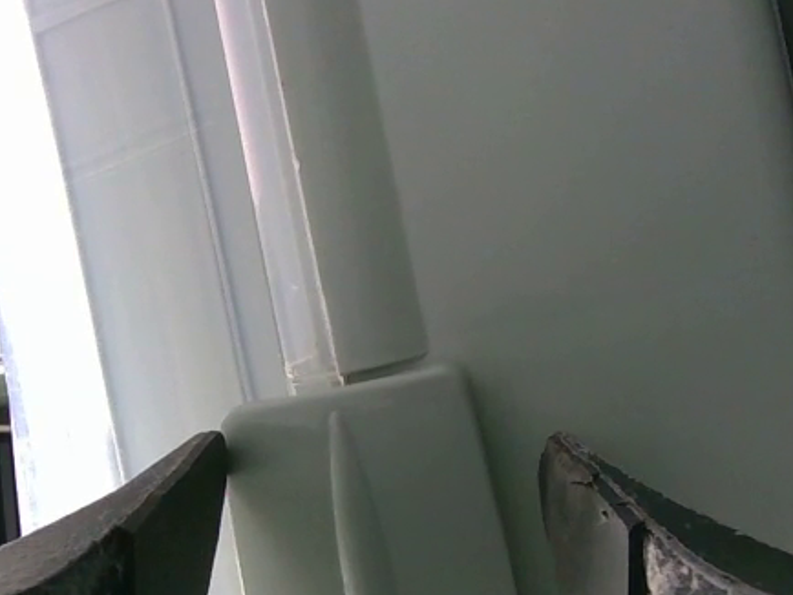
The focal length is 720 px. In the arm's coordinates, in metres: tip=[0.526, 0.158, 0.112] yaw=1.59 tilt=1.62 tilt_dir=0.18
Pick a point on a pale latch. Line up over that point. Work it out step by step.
Pale latch: at (379, 583)
Spot straight below the gripper: (400, 446)
Error right in the image ≈ 0.008 m (as if seen from straight overhead; perspective puts the point's pixel left of the landing spot)
Error up in the image ≈ 0.025 m (as if seen from straight overhead; perspective puts the point's pixel below the landing spot)
Image right, in the arm's axes = (cos(yaw), sin(yaw)) = (cos(1.59), sin(1.59)) = (-0.019, 1.000)
Image up, in the arm's axes = (-sin(yaw), cos(yaw)) = (-1.000, -0.019)
Move = error right · image right + error up · image up = 0.008 · (-0.019, 1.000) + 0.025 · (-1.000, -0.019) = (-0.025, 0.008) m
Target = tip + move = (0.526, 0.158) + (-0.025, 0.008) = (0.501, 0.166) m
Distance to move = √((-0.025)² + 0.008²) = 0.026 m
Lined up already (within 0.02 m)? 0.026 ≥ 0.02, so no
